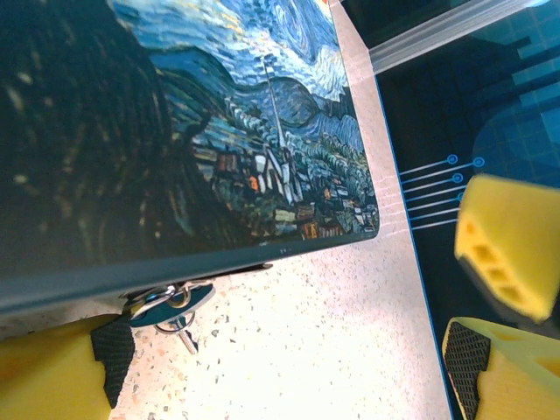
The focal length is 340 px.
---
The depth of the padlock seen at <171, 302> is 11.8 centimeters.
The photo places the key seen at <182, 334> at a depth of 13.3 centimeters.
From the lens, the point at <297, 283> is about 21.8 centimeters away.
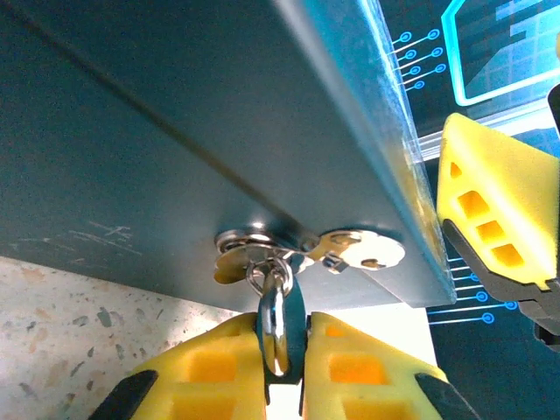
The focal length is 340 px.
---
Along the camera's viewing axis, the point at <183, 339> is 10.3 centimeters out.
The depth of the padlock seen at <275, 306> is 7.5 centimeters.
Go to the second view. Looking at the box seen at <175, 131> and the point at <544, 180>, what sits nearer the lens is the box seen at <175, 131>.
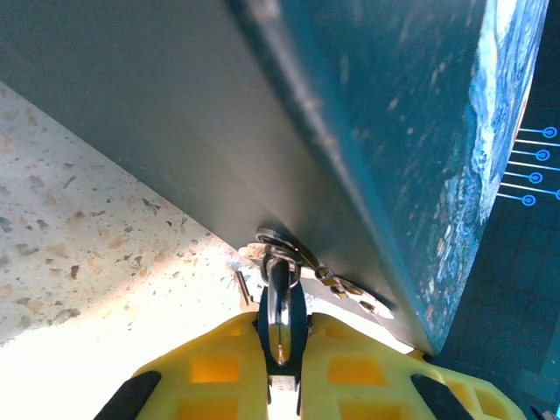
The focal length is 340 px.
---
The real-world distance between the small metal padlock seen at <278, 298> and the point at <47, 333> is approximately 6.0 centimeters.
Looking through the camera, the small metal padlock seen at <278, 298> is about 7.8 centimeters away.
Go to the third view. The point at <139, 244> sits 10.0 centimeters from the camera.
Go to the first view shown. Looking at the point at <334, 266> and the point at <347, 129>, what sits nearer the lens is the point at <347, 129>.
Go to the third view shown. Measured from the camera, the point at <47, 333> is 8.5 centimeters away.
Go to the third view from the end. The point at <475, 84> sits 62.5 centimeters from the camera.
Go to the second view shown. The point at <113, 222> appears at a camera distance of 6.8 centimeters.
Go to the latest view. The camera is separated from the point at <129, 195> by 9.3 centimeters.
